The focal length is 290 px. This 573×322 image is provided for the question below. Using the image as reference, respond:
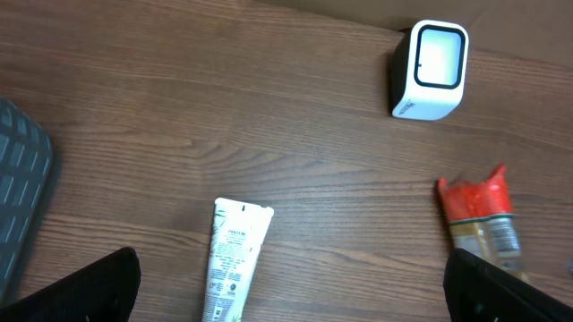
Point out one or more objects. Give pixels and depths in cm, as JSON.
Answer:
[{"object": "cream tube", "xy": [235, 259], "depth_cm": 34.6}]

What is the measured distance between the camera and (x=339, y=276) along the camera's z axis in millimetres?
386

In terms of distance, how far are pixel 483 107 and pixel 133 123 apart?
0.556m

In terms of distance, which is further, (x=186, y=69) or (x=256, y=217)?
(x=186, y=69)

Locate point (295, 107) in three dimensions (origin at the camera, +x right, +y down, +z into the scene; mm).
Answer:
(10, -82, 441)

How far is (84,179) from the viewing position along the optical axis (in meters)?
0.372

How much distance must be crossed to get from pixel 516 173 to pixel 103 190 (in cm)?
61.6

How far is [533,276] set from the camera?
0.425m

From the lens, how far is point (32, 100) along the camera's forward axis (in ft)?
1.271

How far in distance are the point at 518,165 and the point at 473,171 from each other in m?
0.088

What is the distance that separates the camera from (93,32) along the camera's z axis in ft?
1.395

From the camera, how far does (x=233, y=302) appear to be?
1.084 ft

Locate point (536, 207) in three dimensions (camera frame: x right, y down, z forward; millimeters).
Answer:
(395, 73, 457)

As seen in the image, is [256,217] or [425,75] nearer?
[256,217]

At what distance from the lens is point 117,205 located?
369mm

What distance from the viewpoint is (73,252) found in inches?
13.72

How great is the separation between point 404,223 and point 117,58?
0.480 metres
